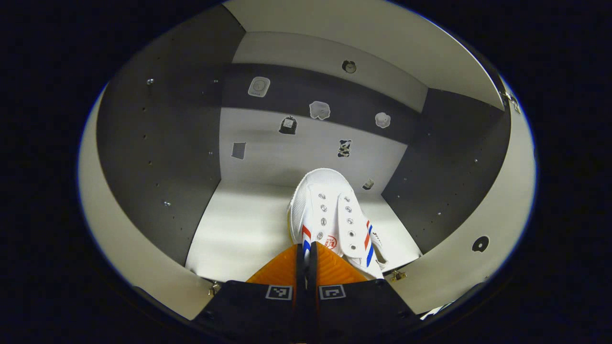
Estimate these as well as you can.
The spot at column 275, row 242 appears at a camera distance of 23.7 cm.
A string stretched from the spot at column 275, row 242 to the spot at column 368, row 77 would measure 42.6 cm.
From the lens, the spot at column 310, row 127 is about 31.7 cm away.
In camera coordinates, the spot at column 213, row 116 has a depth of 23.8 cm.
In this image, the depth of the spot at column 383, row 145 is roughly 36.2 cm.
